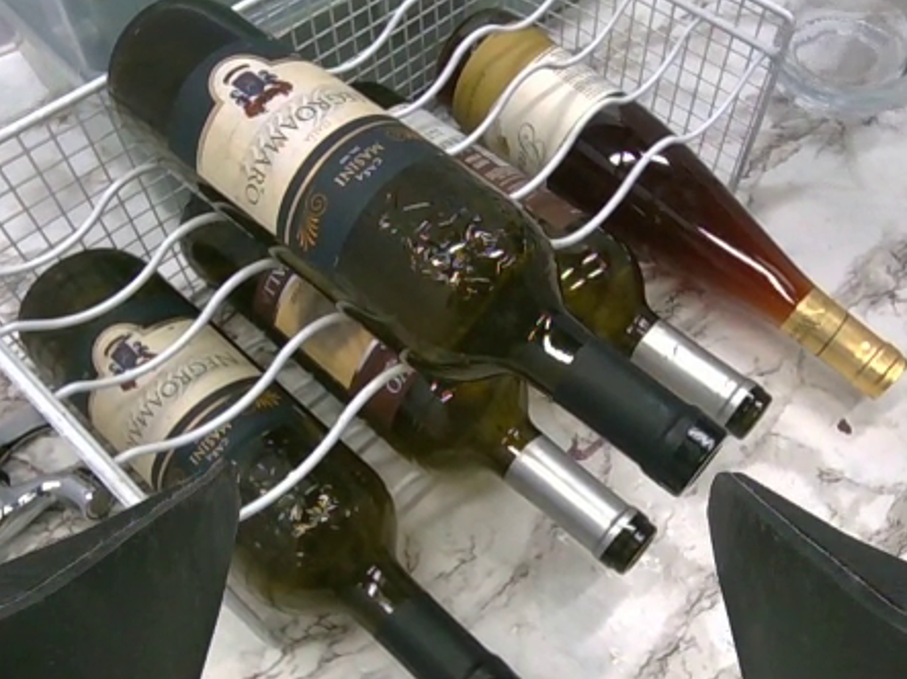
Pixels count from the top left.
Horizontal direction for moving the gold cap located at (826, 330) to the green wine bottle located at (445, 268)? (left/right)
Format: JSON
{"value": "left"}

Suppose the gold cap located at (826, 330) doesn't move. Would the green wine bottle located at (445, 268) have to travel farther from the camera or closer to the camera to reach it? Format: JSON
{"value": "farther"}

